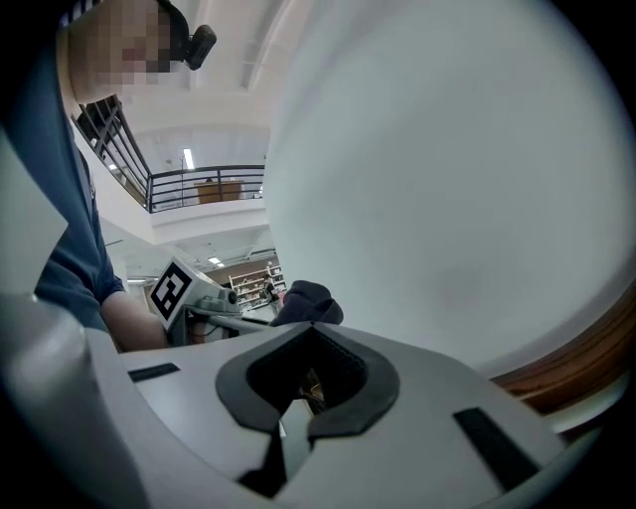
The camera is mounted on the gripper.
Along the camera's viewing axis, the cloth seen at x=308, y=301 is 6.1 inches out.
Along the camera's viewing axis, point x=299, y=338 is 3.3 inches out.
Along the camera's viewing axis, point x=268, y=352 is 2.5 inches out.
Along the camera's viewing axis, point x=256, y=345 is 2.7 inches out.
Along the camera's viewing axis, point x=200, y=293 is 5.3 inches out.
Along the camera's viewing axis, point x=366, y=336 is 3.2 inches out.
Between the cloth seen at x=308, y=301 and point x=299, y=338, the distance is 2.8 inches.
